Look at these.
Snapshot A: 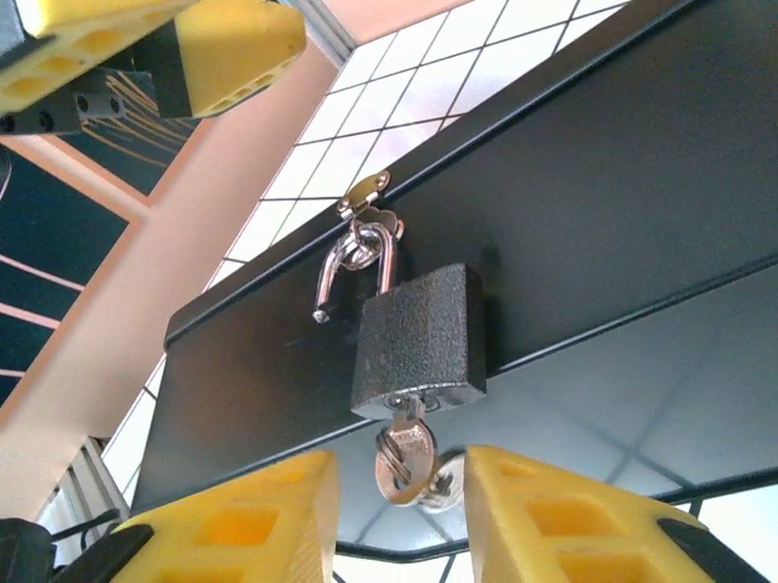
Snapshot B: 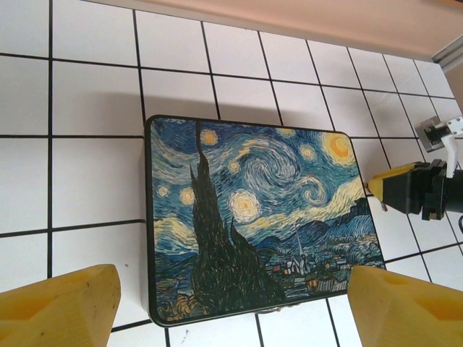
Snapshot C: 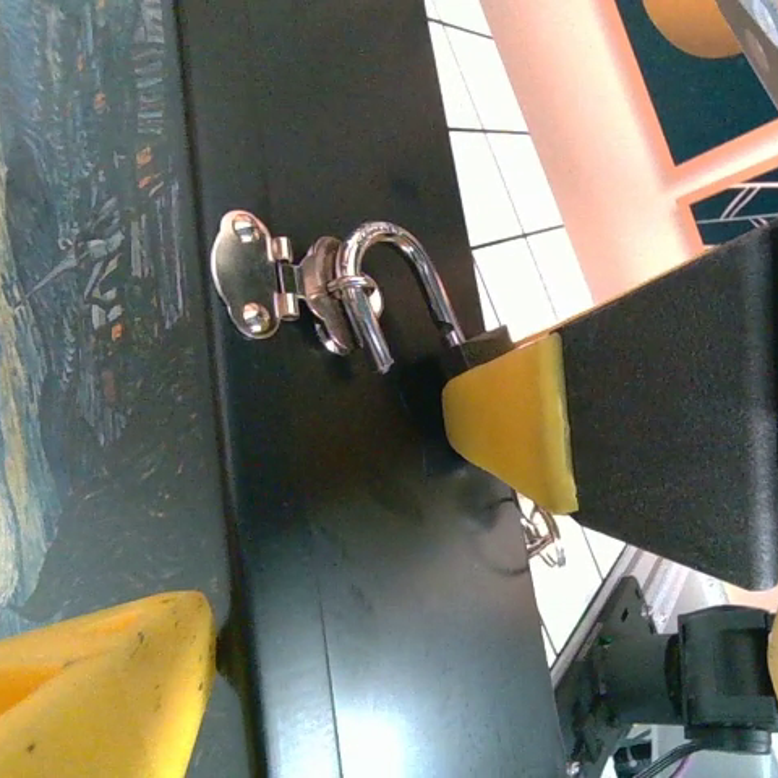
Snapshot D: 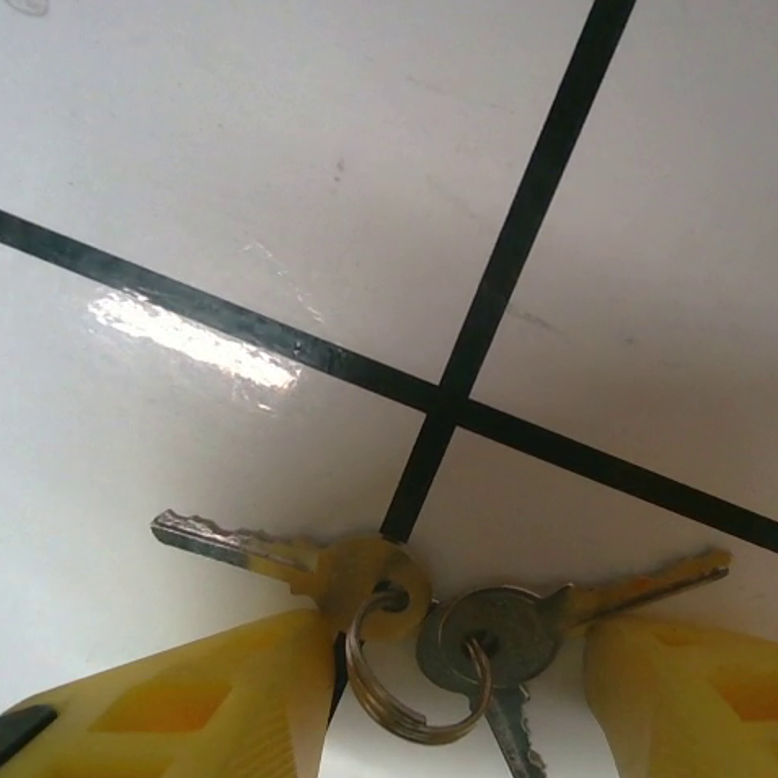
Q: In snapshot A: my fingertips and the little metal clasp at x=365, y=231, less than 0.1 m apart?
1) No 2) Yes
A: 2
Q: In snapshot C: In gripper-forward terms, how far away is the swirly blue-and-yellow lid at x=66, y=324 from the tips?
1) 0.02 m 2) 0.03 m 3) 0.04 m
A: 3
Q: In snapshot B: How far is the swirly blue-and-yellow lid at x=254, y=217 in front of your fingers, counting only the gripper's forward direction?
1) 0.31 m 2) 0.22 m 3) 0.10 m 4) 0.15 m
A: 4
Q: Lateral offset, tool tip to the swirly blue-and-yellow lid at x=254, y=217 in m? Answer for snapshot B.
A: right: 0.02 m
